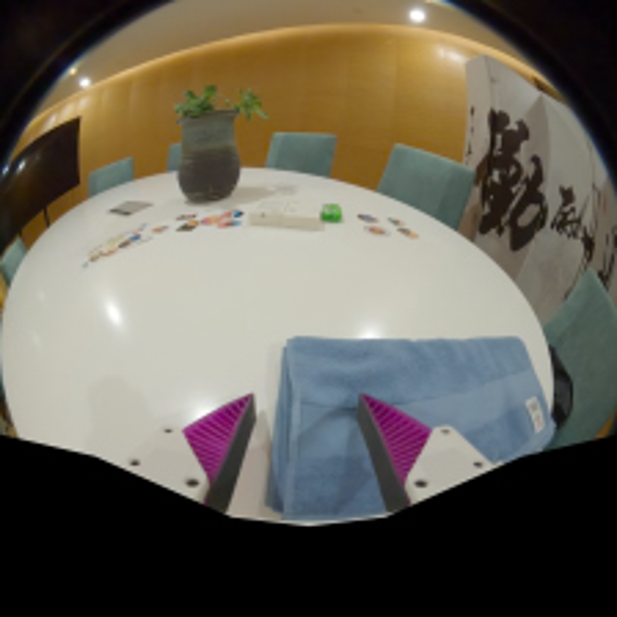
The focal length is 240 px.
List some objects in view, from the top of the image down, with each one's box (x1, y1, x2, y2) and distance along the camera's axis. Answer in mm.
dark gray vase: [179, 110, 240, 204], 532 mm
teal chair: [264, 132, 336, 176], 1336 mm
teal chair: [377, 143, 474, 229], 921 mm
teal chair: [168, 143, 182, 171], 1394 mm
white box: [248, 201, 325, 231], 479 mm
green box: [322, 204, 342, 223], 539 mm
blue towel: [267, 336, 554, 521], 202 mm

